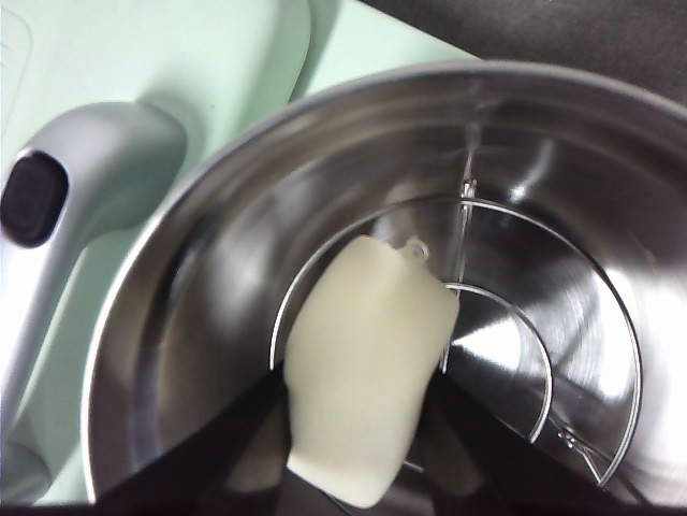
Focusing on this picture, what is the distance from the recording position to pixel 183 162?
0.145 meters

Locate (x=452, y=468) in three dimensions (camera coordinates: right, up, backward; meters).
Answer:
(0.018, -0.039, -0.089)

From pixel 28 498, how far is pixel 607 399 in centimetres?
19.2

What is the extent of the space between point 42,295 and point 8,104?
0.071 meters

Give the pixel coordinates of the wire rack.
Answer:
(550, 371)

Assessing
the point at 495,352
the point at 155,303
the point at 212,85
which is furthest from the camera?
the point at 495,352

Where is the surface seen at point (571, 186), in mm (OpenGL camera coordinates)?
(57, 18, -127)

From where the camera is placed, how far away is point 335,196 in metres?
0.136

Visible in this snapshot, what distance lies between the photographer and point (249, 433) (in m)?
0.085

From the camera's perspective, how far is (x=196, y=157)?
0.144 metres

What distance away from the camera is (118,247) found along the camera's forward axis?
0.148 meters

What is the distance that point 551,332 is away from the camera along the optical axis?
0.515 ft

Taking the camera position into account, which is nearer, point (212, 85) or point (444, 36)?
point (212, 85)

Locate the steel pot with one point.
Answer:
[216,280]

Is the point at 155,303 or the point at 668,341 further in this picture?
the point at 668,341

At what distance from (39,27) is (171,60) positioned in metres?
0.044

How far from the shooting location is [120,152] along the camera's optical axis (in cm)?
12.4

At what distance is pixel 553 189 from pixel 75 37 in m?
0.144

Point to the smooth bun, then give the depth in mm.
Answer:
(365, 371), 104 mm

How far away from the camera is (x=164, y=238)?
9.6 centimetres
